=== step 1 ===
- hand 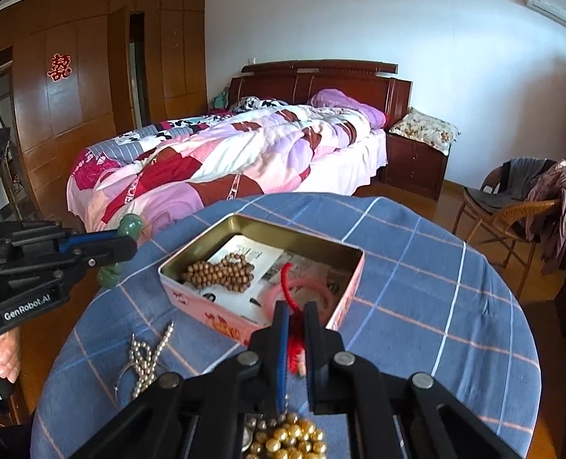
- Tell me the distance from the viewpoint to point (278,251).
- 353 mm
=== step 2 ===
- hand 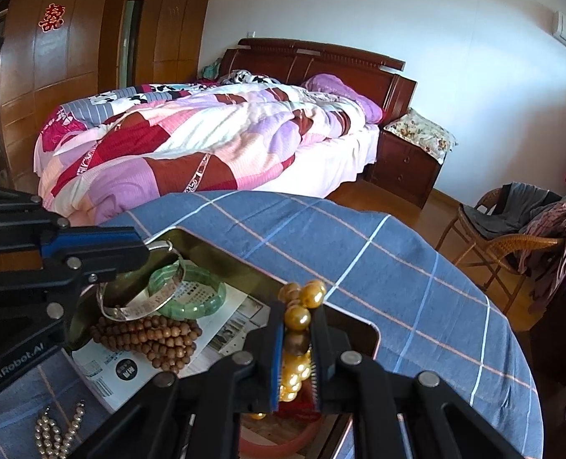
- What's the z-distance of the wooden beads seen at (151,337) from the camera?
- 154 mm
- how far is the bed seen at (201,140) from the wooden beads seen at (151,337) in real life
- 647 mm
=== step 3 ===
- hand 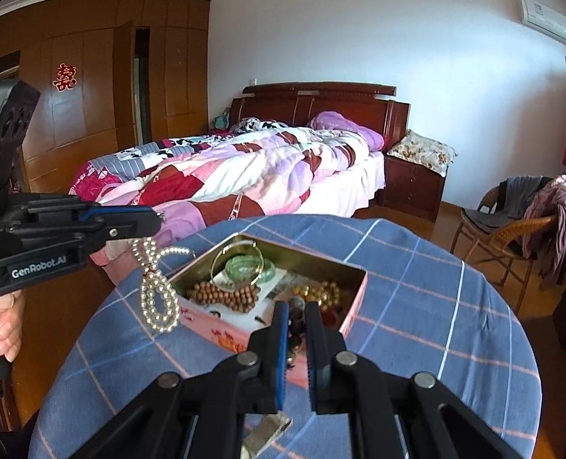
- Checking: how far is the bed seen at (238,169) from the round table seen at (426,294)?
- 786 mm
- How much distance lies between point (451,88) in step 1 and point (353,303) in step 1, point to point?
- 2264 mm
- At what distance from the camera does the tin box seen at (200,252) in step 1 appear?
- 323 mm
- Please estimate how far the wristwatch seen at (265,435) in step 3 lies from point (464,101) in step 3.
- 2455 mm
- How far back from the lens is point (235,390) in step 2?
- 63 mm
